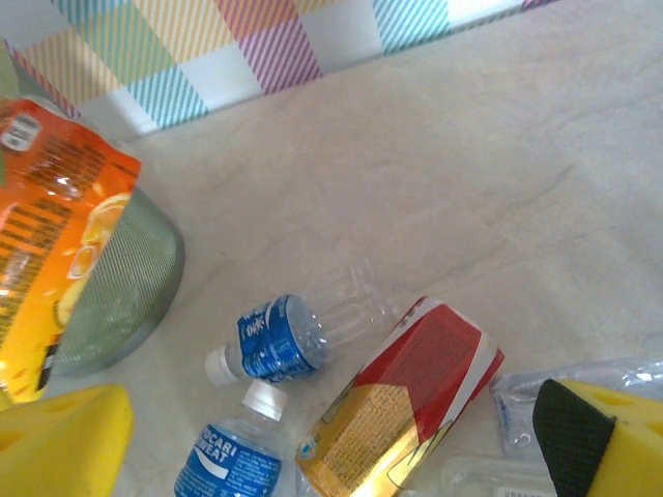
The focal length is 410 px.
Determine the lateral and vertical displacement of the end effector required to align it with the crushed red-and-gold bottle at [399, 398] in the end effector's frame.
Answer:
Right by 1.7 inches, down by 4.6 inches
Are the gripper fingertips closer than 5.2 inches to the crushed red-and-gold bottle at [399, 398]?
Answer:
No
